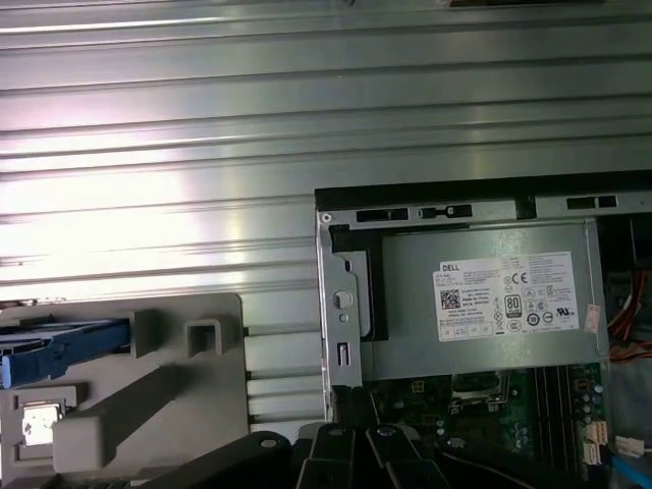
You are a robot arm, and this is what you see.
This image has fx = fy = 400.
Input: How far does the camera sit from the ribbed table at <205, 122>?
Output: 37.9cm
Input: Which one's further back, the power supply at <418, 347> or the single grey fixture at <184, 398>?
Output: the single grey fixture
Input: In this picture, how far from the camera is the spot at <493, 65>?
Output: 38.7cm
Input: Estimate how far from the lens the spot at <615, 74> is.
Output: 39.0cm
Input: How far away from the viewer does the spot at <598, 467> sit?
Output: 34.6cm
